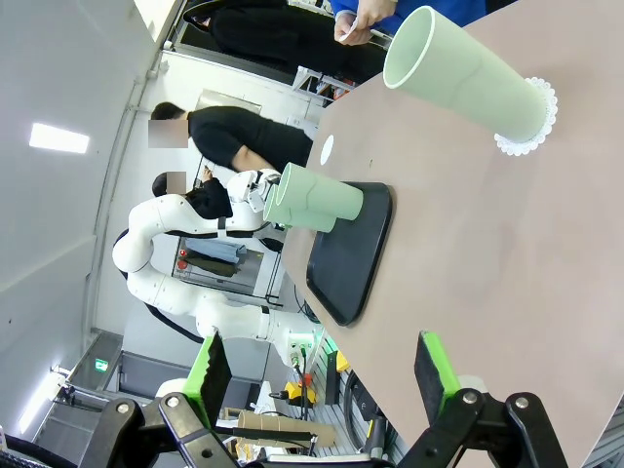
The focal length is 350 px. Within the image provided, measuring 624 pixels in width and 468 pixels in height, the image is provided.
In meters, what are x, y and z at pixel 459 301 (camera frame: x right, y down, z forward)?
(0.160, 0.063, 0.368)

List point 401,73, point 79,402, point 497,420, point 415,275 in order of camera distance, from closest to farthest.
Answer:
1. point 497,420
2. point 401,73
3. point 415,275
4. point 79,402

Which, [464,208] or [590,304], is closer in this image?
[590,304]

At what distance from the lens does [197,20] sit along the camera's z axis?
6.870 feet

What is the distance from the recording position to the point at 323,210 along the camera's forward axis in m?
0.677

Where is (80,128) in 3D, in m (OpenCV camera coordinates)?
(-2.112, -1.051, 2.562)

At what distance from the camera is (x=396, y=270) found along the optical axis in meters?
0.515

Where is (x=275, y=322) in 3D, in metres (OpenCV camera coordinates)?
(-0.128, 0.245, 1.106)

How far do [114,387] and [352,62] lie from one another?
491.0 centimetres

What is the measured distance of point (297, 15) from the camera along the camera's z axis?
2.033m

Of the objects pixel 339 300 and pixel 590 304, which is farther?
pixel 339 300

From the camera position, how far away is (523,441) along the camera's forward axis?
75mm

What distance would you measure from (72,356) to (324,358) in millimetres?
4132

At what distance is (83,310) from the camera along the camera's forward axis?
12.326 ft

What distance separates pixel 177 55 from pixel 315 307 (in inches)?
164.23

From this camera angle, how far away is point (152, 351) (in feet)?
13.981

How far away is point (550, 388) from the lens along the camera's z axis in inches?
8.99

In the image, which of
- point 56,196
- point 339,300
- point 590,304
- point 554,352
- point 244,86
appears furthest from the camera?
point 244,86

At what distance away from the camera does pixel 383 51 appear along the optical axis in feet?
8.143

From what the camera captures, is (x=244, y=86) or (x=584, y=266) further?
(x=244, y=86)

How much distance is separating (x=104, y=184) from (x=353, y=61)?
3022 mm

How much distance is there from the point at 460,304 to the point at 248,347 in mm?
4610

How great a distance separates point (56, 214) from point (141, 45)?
2.001 m
